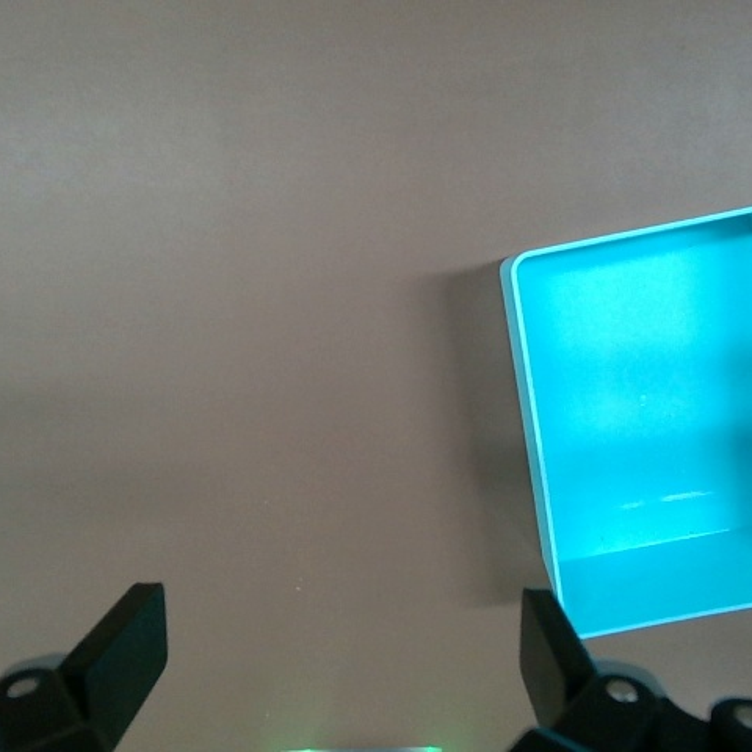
the bin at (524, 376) left or right of hand:
Right.
the bin vertical misalignment, end effector frame:
0.023 m up.
gripper advance to level with the bin:
0.333 m.
